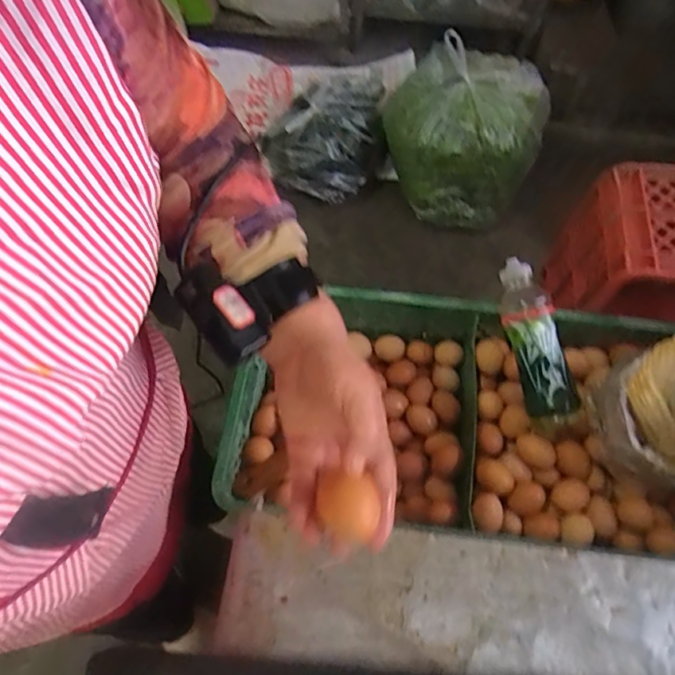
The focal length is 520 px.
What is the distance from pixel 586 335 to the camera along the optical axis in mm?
808

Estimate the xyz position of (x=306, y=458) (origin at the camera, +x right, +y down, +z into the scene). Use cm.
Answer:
(-2.2, 8.6, 36.8)

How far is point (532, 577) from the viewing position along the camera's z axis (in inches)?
17.02

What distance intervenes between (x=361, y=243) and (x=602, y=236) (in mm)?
857

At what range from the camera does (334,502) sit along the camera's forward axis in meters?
0.342

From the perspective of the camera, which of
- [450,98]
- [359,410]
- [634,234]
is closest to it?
[359,410]

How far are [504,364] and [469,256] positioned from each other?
0.698 m

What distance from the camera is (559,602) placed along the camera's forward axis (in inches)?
16.59

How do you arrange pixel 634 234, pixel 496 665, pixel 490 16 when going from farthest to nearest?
pixel 490 16, pixel 634 234, pixel 496 665

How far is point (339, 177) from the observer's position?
4.648ft

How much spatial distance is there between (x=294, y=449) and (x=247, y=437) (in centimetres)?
38.6

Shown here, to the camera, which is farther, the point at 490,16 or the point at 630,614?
the point at 490,16

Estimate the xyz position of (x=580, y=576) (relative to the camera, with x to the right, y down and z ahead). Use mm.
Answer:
(201, 198, 430)

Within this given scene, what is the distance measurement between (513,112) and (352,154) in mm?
408

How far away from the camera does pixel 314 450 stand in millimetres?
369

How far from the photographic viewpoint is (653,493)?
706 mm

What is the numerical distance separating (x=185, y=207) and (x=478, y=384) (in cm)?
53.8

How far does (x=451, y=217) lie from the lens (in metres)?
1.446

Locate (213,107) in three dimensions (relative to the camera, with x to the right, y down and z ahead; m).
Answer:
(-0.084, -0.155, 0.350)

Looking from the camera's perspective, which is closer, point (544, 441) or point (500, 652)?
point (500, 652)

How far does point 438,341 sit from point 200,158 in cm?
55.8

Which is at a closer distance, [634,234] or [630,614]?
[630,614]

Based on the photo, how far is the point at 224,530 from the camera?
1103mm
